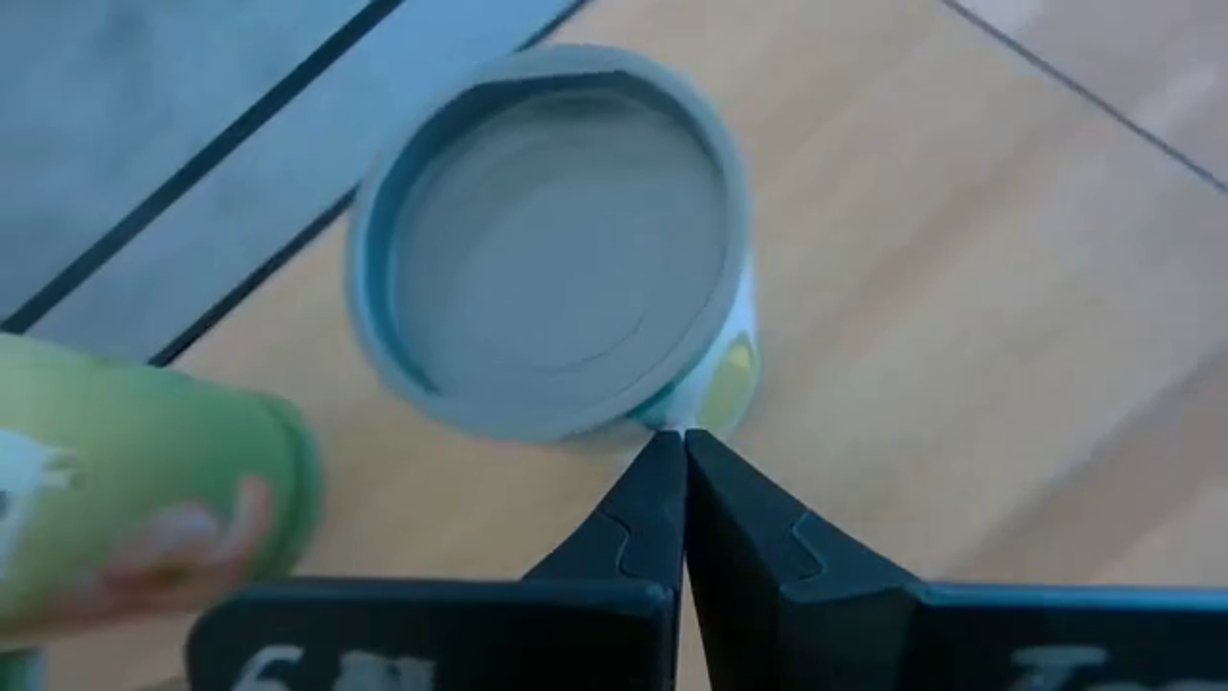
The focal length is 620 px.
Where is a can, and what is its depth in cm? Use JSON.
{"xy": [551, 277], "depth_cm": 11.1}
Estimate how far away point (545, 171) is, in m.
0.115
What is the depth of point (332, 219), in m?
0.218
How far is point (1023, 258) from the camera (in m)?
0.159
